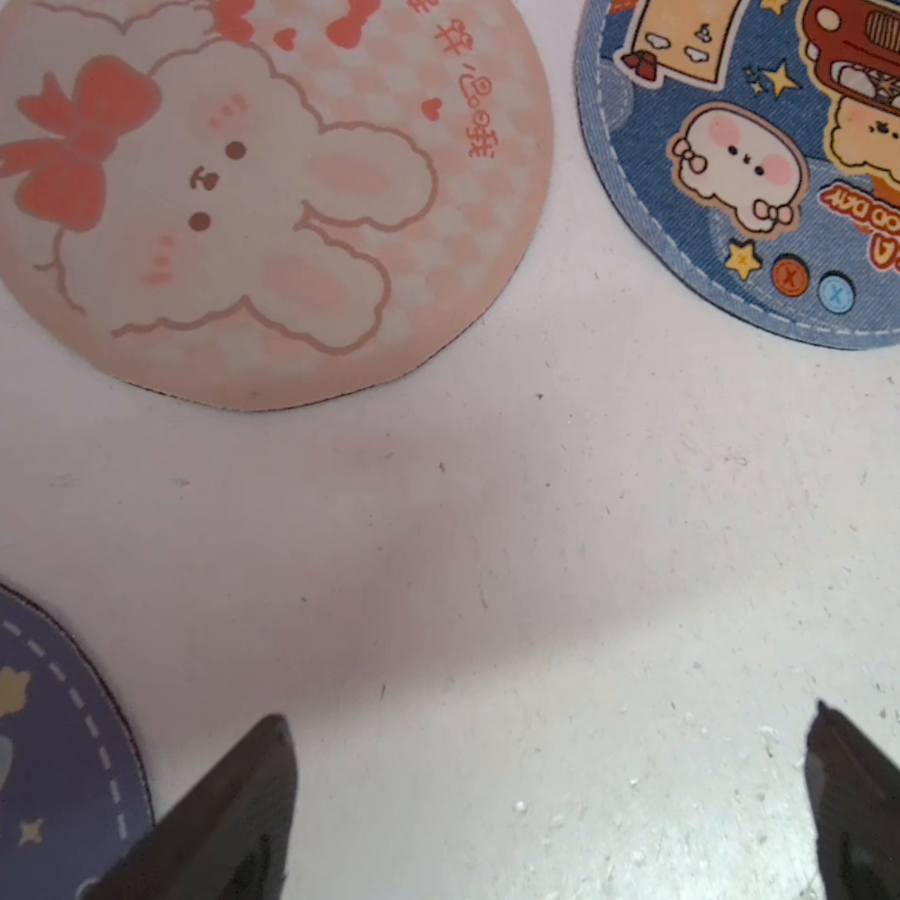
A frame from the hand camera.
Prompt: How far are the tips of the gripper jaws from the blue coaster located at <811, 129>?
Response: About 0.221 meters from the blue coaster located at <811, 129>.

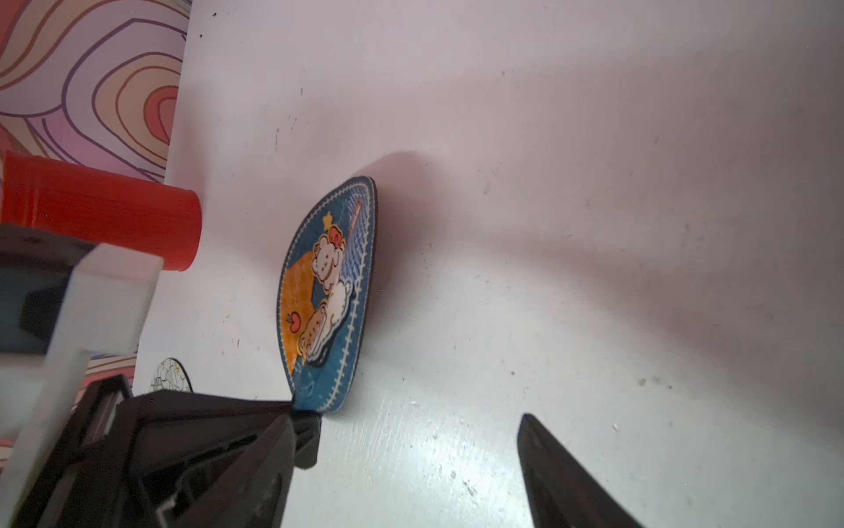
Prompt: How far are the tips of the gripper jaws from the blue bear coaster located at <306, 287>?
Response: About 0.139 meters from the blue bear coaster located at <306, 287>.

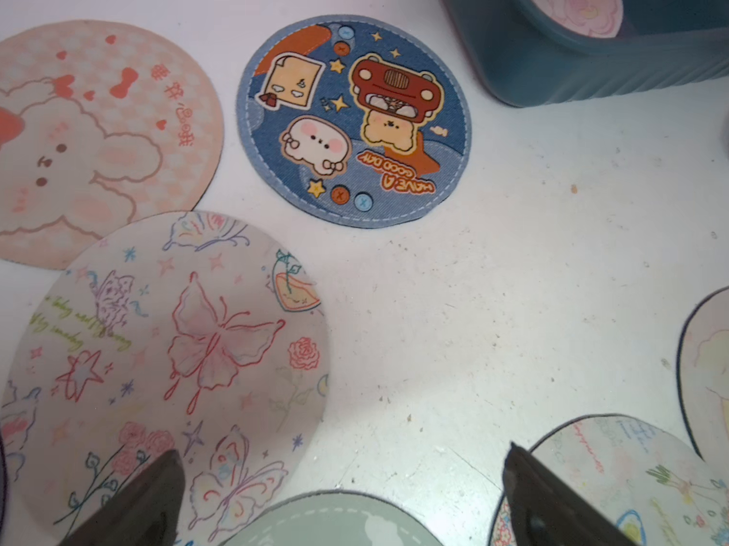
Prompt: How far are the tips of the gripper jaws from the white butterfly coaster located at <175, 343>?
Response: About 0.139 meters from the white butterfly coaster located at <175, 343>.

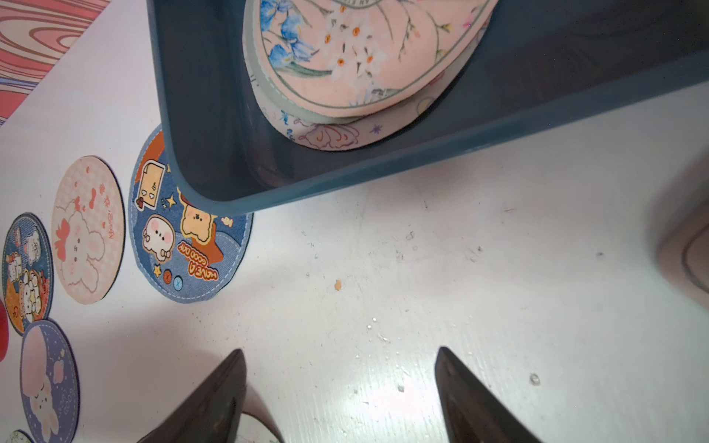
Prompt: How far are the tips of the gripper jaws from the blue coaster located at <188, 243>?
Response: About 0.219 meters from the blue coaster located at <188, 243>.

